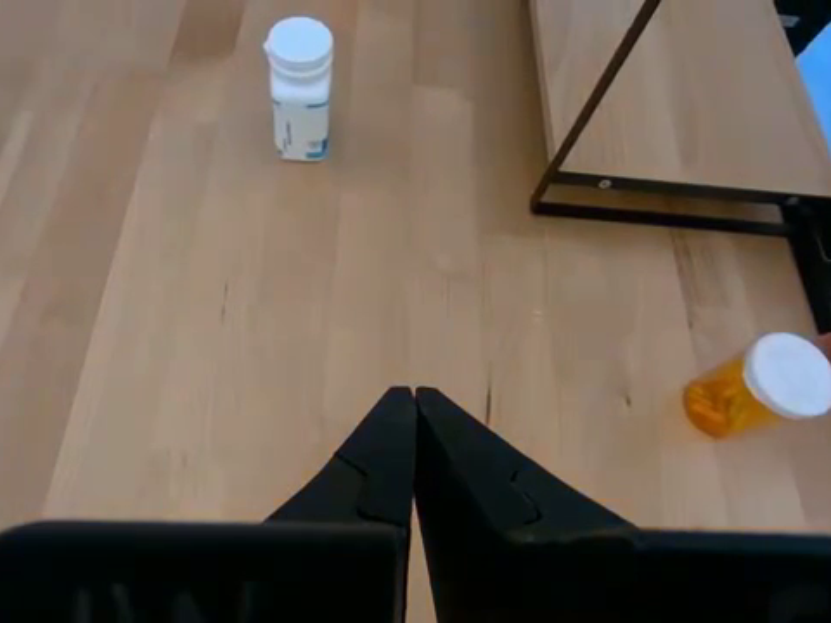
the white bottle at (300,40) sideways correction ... Left 4.8 cm.
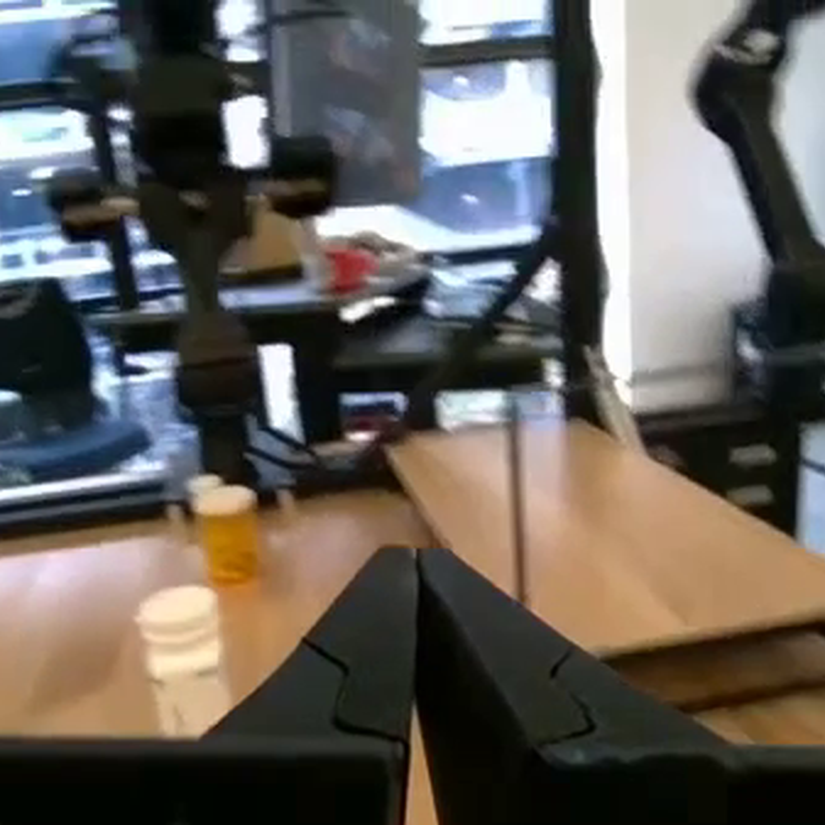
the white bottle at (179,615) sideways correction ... Left 9.2 cm.
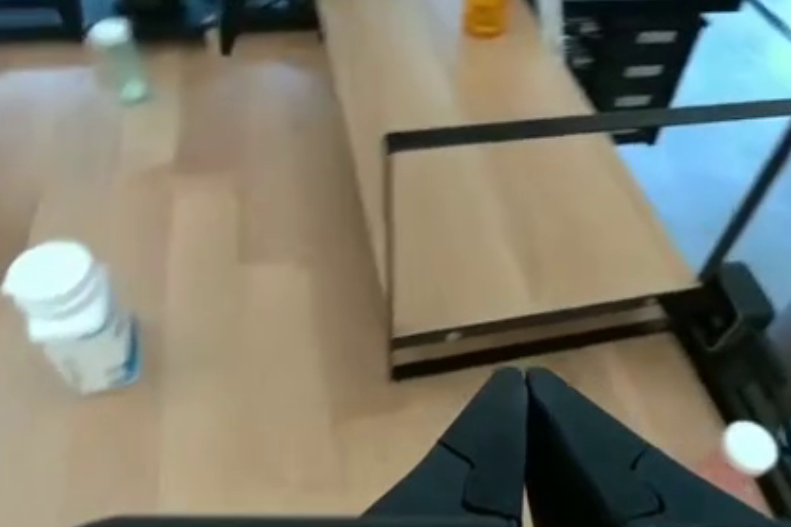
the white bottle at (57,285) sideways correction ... Left 21.4 cm.
